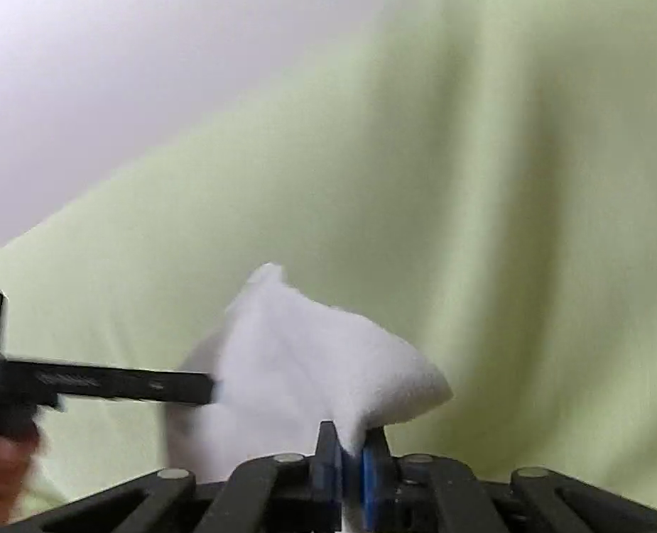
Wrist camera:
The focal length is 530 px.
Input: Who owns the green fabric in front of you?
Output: Can't tell from the photo
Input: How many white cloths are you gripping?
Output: One
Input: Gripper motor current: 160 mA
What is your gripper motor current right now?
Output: My gripper motor current is 160 mA.
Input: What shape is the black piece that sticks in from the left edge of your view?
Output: A long, straight bar
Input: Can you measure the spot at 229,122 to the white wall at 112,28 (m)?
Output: About 0.552 metres apart.
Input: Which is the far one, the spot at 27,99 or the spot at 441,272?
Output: That's the spot at 27,99.
